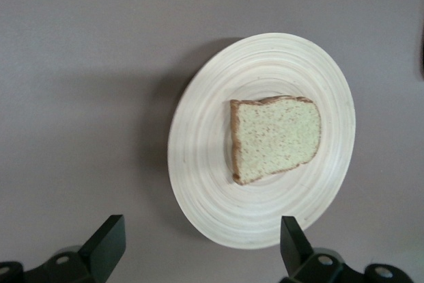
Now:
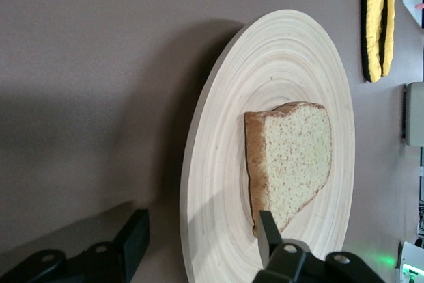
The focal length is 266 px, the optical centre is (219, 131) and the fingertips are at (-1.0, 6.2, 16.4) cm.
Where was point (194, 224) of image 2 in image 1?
[176, 154]
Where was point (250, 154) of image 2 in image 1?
[232, 127]
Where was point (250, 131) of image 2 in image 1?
[232, 112]
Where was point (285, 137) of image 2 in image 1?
[261, 119]
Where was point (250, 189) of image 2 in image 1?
[232, 149]
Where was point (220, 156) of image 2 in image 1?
[205, 124]
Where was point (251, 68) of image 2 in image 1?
[237, 70]
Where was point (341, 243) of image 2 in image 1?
[322, 211]
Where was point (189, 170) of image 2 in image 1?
[172, 126]
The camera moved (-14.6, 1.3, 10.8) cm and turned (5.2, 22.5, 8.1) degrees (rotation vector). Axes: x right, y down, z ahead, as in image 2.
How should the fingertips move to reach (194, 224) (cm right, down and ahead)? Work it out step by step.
In image 1: (176, 154)
Lens distortion: small
With the camera's turn undone = (176, 154) rotated by (-5.2, -22.5, -8.1) degrees = (60, 200)
Disparity in x = 60 - 194 = -134 px
Pixels from centre = 60 - 219 = -159 px
Depth = (focal length · move right - pixels from centre · move ahead) / disparity = (266 · (-14.6) - (-159) · 10.8) / (-134) = (-3883.6 - (-1717.2)) / (-134) = -2166.4 / (-134) = 16.2 cm
Right of the camera = (x - centre x) · depth / focal length = (194 - 219) · 16.2 / 266 = -1.5 cm
Down from the camera = (y - centre y) · depth / focal length = (224 - 131) · 16.2 / 266 = 5.7 cm
From the fingertips = (right, down, depth) - fingertips = (-1.5, 5.7, 16.2) - (-1.0, 6.2, 16.4) = (-0.5, -0.5, -0.2) cm
Is that point where the fingertips would close? yes
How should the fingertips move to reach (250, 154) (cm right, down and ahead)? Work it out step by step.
In image 1: (232, 127)
Lens distortion: small
With the camera's turn undone = (232, 127) rotated by (-5.2, -22.5, -8.1) degrees = (125, 158)
Disparity in x = 125 - 250 = -125 px
Pixels from centre = 125 - 219 = -94 px
Depth = (focal length · move right - pixels from centre · move ahead) / disparity = (266 · (-14.6) - (-94) · 10.8) / (-125) = (-3883.6 - (-1015.2)) / (-125) = -2868.4 / (-125) = 22.9 cm
Right of the camera = (x - centre x) · depth / focal length = (250 - 219) · 22.9 / 266 = 2.7 cm
Down from the camera = (y - centre y) · depth / focal length = (154 - 131) · 22.9 / 266 = 2.0 cm
From the fingertips = (right, down, depth) - fingertips = (2.7, 2.0, 22.9) - (-1.0, 6.2, 16.4) = (3.7, -4.2, 6.5) cm
Is that point where the fingertips would close? no
